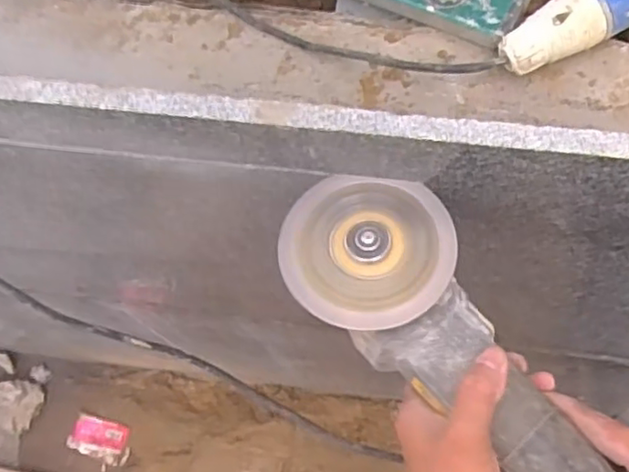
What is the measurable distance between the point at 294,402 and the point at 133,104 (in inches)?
42.81

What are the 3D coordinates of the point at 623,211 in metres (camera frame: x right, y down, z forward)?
(0.205, -0.016, 0.400)

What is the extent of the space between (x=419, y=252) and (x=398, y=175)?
0.171ft

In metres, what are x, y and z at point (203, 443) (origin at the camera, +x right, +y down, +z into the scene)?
(-0.220, 0.419, 1.396)

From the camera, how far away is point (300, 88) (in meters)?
0.511

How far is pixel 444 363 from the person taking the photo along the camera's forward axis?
37.9 centimetres

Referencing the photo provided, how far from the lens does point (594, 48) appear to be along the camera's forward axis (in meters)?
0.485

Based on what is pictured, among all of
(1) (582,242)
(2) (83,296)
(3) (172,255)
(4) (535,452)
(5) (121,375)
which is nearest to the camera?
(4) (535,452)

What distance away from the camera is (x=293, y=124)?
37.3 cm

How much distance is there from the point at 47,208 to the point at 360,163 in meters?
0.320

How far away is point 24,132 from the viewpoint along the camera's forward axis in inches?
17.45

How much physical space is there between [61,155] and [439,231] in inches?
10.88

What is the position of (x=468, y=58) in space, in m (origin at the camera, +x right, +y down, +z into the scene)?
(0.128, -0.147, 0.500)

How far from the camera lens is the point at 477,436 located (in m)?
0.346

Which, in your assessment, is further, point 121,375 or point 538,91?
point 121,375

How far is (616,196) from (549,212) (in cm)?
5.1

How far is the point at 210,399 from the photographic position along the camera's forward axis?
4.705ft

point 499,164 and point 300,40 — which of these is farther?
point 300,40

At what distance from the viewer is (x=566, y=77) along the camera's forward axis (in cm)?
48.0

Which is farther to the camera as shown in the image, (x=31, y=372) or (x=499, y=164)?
(x=31, y=372)

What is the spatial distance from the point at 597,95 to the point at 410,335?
0.825ft

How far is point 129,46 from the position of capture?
542mm

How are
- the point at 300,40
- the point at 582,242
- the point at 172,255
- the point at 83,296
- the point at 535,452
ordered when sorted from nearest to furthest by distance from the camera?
the point at 535,452, the point at 582,242, the point at 300,40, the point at 172,255, the point at 83,296
